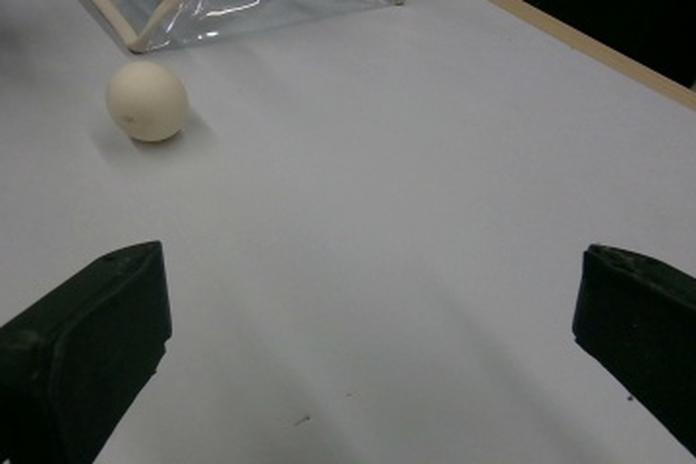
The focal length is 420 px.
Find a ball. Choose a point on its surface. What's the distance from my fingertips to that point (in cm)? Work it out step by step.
Where the fingertips would meet: pixel (369, 256), depth ≈ 11.2 cm
Ball: pixel (147, 99), depth ≈ 20.2 cm
Ahead = object depth - fingertip depth = 20.2 - 11.2 = 9.0 cm
Right of the fingertips ≈ -10.0 cm
Down from the fingertips ≈ -7.0 cm
Total distance = sqrt(ahead^2 + right^2 + down^2) = sqrt(9.0^2 + (-10.0)^2 + (-7.0)^2) = 15.2 cm
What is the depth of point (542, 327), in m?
0.184
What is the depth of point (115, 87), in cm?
20.4
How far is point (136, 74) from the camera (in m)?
0.204
